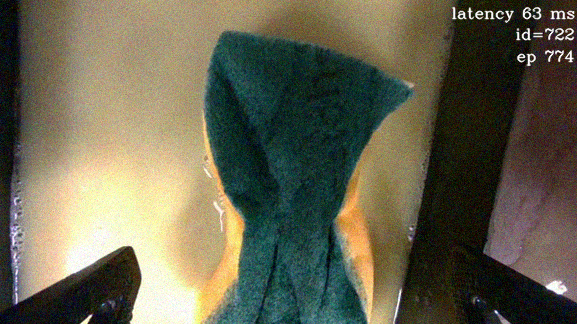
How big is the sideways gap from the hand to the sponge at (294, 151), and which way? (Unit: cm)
Right by 0.1 cm.
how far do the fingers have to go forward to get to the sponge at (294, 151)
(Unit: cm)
1.7 cm.
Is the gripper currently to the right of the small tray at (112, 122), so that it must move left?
Yes.
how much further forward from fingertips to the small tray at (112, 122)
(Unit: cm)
5.4 cm.
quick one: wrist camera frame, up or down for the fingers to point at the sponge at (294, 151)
Up.
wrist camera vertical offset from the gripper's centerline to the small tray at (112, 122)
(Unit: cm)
Up by 2.5 cm.
